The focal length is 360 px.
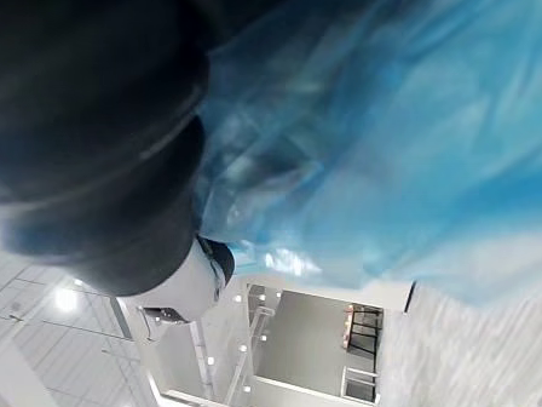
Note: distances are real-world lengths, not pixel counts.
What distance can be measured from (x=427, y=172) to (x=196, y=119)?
0.166 feet

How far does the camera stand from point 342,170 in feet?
0.276

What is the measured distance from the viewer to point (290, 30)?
6.5 cm

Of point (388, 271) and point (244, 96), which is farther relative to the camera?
point (388, 271)

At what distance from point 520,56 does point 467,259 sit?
0.043 meters

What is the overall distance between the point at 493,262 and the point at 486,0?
54mm

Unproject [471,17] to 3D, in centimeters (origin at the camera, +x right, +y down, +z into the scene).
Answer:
(3.5, -3.3, 7.1)

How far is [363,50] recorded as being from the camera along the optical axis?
0.071 meters

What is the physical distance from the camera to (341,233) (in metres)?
0.091

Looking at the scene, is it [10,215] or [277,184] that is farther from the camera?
[277,184]

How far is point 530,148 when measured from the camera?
3.12 inches

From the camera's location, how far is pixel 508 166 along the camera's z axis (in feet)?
0.264

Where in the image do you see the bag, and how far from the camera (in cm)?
[439,126], 7.9 cm

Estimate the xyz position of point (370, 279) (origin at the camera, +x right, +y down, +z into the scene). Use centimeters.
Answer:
(2.5, 1.9, 9.5)

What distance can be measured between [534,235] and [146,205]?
8.2cm

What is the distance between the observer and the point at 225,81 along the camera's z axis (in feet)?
0.226

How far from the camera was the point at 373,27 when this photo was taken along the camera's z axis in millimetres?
69
